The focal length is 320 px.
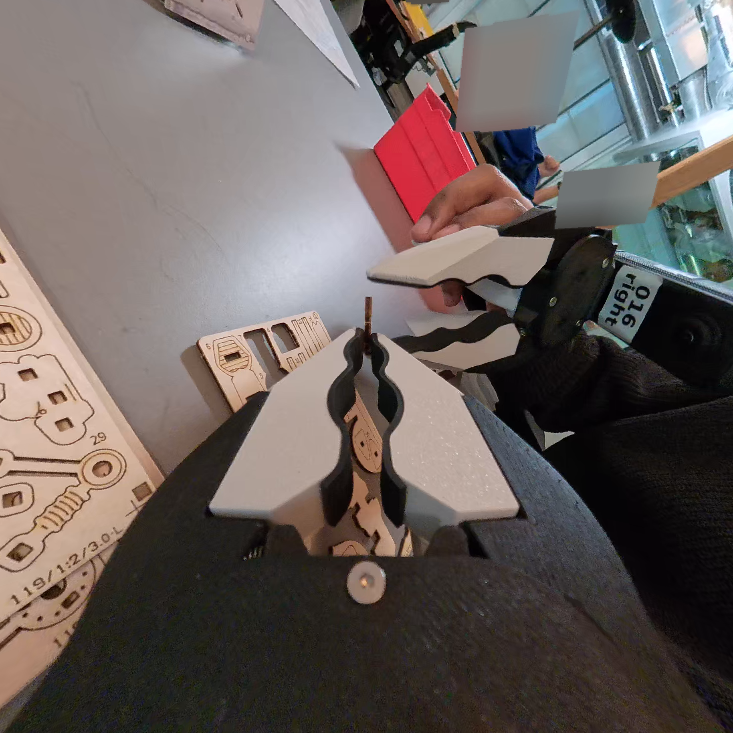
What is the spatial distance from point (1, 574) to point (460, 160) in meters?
0.521

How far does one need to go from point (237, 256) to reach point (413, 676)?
193mm

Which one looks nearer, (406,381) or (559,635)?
(559,635)

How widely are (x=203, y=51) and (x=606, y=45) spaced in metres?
7.149

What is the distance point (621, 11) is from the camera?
216.3 cm

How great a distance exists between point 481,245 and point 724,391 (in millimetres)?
130

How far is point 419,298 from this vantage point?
1.305 feet

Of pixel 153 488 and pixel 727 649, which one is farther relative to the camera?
pixel 727 649

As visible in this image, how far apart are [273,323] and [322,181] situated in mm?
193

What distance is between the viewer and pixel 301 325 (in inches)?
8.05

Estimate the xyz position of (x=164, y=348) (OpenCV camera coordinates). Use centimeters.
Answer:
(-8.3, -0.8, 13.4)

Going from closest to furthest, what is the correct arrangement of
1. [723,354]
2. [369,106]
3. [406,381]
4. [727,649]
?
[406,381]
[723,354]
[727,649]
[369,106]

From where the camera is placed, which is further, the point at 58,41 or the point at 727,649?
the point at 727,649

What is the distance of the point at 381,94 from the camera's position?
3.676 metres

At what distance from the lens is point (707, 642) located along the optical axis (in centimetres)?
19.6

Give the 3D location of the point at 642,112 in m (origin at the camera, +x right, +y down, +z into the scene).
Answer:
(3.892, -3.612, 4.449)

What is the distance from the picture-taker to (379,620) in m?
0.047

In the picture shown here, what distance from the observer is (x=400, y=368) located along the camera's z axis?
106 millimetres

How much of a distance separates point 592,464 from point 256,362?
0.328 m

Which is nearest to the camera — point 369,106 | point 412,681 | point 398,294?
point 412,681

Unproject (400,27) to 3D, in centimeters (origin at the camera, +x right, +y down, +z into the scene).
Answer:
(31.6, -316.7, 294.9)

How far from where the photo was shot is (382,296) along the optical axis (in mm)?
318

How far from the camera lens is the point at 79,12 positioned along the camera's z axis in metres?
0.160
